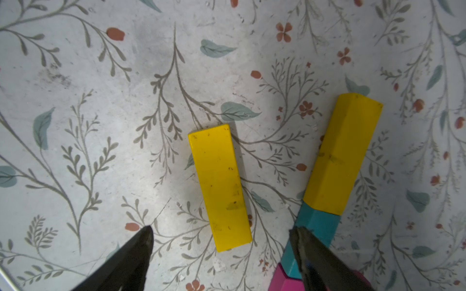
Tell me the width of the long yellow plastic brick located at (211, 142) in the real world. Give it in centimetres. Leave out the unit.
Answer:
2.9
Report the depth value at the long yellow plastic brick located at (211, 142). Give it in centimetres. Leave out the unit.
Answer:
11.4
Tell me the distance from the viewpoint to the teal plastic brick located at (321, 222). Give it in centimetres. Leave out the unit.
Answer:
13.6
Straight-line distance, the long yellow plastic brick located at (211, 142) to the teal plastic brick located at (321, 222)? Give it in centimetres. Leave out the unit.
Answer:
11.1
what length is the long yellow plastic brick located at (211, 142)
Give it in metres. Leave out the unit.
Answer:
0.088
